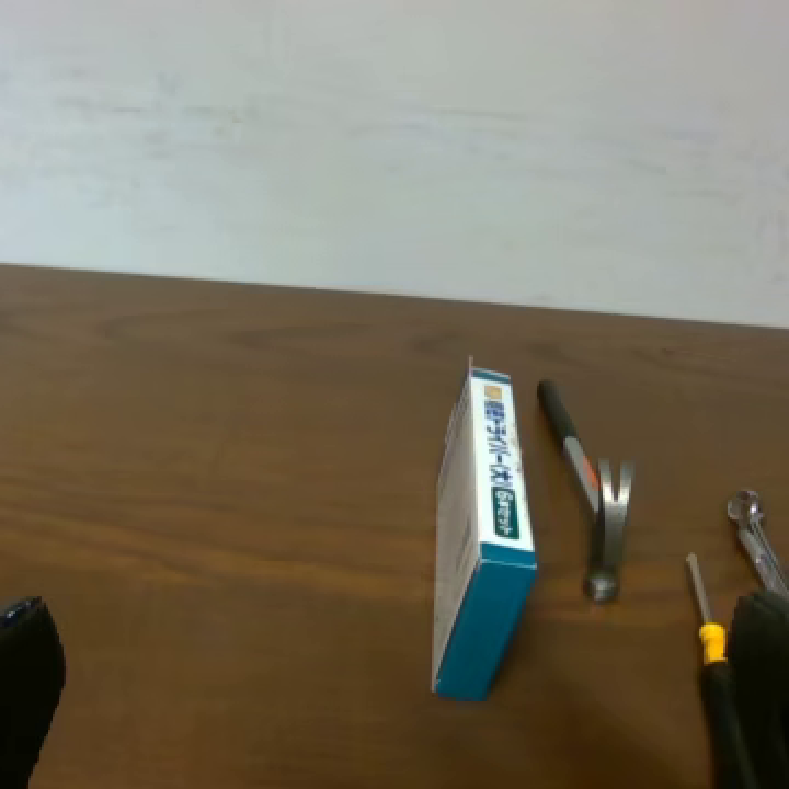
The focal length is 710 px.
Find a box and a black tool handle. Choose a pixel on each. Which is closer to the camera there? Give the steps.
Box: pixel (485, 551), depth ≈ 23.9 cm
Black tool handle: pixel (549, 393), depth ≈ 45.6 cm
Comparison: 23.9 < 45.6
Closer to the camera: box
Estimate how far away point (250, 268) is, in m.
0.614
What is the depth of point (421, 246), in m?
0.594
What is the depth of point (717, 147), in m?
0.539
